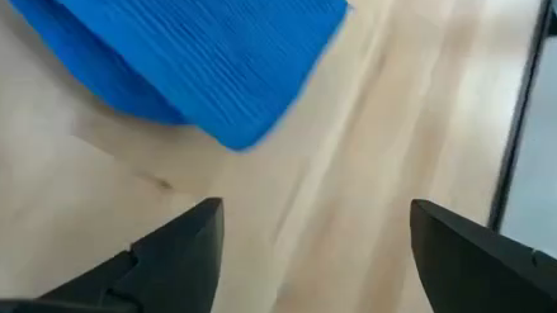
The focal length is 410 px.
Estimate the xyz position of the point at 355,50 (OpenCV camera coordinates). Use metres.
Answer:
(0.032, -0.045, 0.171)

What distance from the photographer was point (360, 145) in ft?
0.575

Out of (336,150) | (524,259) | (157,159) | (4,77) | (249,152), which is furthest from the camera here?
(336,150)

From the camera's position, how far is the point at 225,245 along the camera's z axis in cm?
13.6

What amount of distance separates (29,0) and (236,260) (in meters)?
0.095

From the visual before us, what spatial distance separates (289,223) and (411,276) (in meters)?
0.087

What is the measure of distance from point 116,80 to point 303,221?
86 mm

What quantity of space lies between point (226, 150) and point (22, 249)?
2.45 inches

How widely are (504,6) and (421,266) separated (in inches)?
8.91

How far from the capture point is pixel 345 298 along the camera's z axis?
0.174 meters

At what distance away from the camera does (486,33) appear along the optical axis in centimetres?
24.1

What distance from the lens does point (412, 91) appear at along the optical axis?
19.8 centimetres

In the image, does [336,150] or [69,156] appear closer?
[69,156]

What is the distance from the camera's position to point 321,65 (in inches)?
6.28

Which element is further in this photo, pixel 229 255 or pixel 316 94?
pixel 316 94

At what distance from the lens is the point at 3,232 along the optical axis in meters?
0.097

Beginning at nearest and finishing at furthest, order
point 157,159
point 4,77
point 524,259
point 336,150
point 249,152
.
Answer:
point 524,259 → point 4,77 → point 157,159 → point 249,152 → point 336,150

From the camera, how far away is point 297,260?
0.511 ft

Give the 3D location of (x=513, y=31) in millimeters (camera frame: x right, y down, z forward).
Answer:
(154, -82, 265)

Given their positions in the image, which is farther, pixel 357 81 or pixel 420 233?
pixel 357 81

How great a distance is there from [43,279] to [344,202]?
11.0 centimetres

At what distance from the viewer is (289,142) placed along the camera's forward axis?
151 millimetres

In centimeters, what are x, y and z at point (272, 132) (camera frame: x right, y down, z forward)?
(-0.2, -0.9, 14.6)
